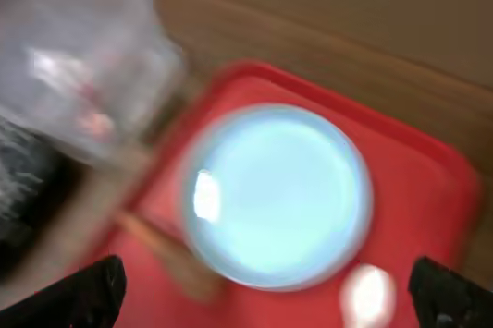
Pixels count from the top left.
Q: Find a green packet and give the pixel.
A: I don't see a green packet.
Q: How wide should I open the fingers to get around the plate seen at (276,195), in inches?
A: roughly 7.5 inches
